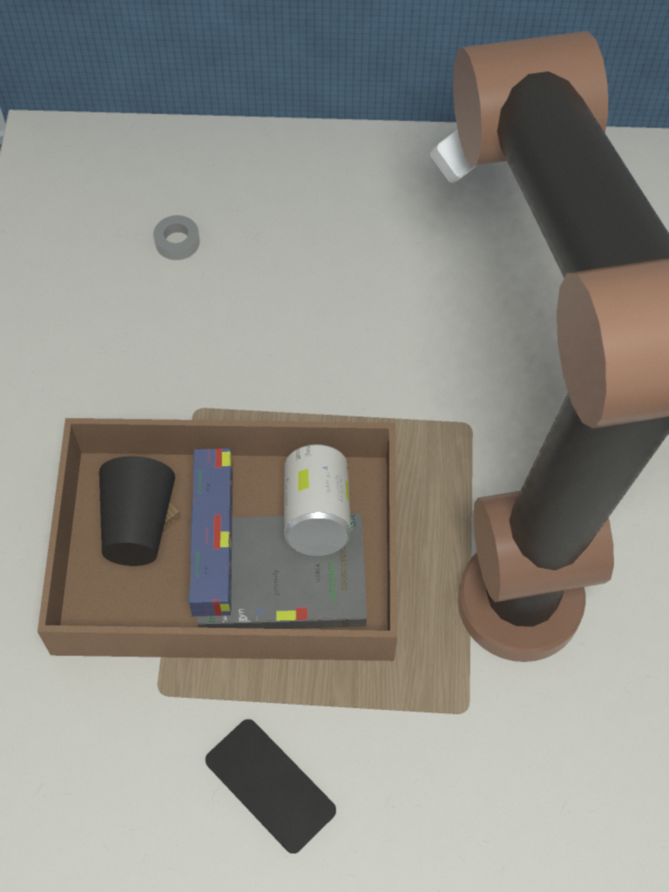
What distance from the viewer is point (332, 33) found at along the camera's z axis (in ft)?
5.482

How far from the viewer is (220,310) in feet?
5.425

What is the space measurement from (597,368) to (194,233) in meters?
0.944

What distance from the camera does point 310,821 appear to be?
4.393ft

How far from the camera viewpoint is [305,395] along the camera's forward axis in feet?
5.229

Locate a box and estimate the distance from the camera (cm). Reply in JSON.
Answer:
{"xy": [211, 533], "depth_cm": 142.8}

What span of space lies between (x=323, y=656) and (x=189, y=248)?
580 millimetres

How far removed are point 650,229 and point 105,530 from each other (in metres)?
0.719

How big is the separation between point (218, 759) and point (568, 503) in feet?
1.671

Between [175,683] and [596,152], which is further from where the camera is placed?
[175,683]

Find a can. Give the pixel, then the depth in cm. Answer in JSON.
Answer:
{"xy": [316, 500], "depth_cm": 141.6}

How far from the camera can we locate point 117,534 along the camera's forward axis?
1.390 m

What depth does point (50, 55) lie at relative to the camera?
1.720m

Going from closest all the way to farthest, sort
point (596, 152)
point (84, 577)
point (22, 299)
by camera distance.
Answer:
point (596, 152) → point (84, 577) → point (22, 299)

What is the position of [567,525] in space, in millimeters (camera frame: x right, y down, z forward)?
(205, 70, 1137)

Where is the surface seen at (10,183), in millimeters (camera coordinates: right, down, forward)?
(-438, -356, 1751)

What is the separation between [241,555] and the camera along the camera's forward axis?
1.459 m

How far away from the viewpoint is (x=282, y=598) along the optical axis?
143.5cm

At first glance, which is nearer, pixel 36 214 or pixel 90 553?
pixel 90 553
